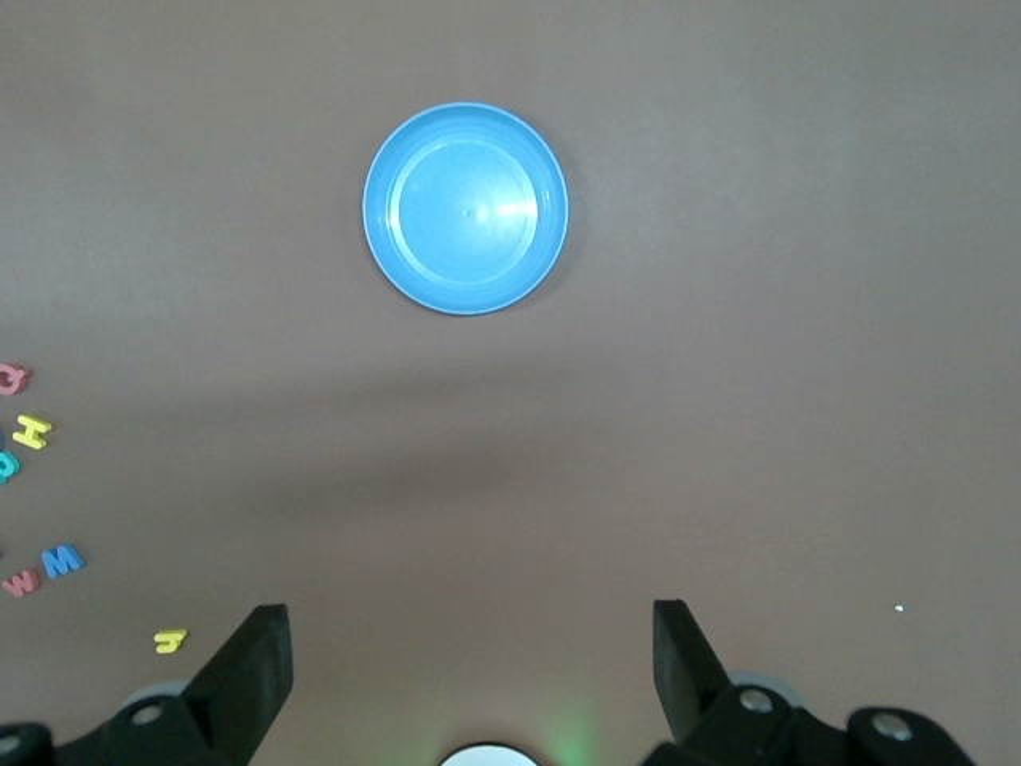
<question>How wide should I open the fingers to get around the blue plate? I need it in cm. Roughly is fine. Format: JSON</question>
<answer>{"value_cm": 20}</answer>
